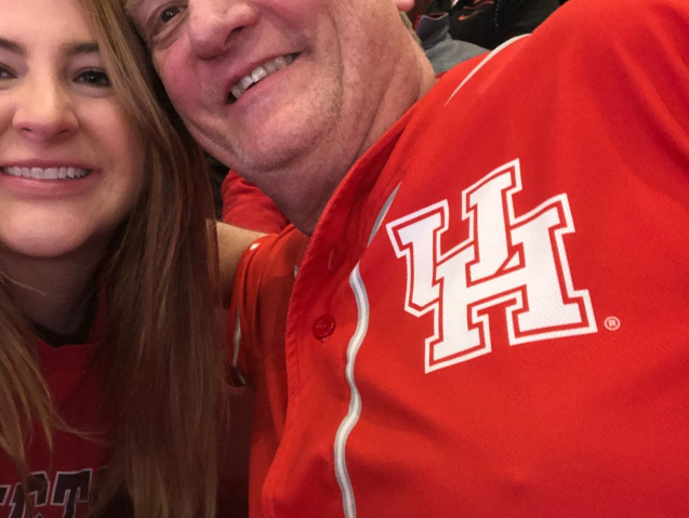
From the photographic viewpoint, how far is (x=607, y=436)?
0.58 m

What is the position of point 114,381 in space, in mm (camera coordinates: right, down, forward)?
(-432, 229, 1229)

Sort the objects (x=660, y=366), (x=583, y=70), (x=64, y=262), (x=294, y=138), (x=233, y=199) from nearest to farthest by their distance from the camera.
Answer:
1. (x=660, y=366)
2. (x=583, y=70)
3. (x=294, y=138)
4. (x=64, y=262)
5. (x=233, y=199)

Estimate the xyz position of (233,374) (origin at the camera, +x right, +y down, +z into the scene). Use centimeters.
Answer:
(-23, 23, 135)

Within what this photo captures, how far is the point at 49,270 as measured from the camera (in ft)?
3.79

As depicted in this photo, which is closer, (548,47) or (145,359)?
(548,47)

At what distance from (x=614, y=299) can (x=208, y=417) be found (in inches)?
35.3

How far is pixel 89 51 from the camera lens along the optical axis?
41.4 inches

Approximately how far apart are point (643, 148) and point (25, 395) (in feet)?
3.02

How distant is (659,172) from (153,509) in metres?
1.09

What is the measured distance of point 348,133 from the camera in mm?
942

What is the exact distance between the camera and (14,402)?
1010mm

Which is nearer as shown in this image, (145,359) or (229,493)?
(145,359)

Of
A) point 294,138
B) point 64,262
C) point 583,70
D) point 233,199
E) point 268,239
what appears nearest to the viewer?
point 583,70

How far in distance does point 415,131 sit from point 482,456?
16.1 inches

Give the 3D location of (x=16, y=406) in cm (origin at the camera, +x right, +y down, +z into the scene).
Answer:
(-52, 23, 102)

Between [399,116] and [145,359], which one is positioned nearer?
[399,116]

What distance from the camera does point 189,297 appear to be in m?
1.28

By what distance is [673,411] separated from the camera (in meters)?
0.58

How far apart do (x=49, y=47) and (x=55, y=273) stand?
15.5 inches

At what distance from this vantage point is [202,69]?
1005 millimetres

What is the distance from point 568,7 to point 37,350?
3.12ft

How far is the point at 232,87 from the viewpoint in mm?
1008
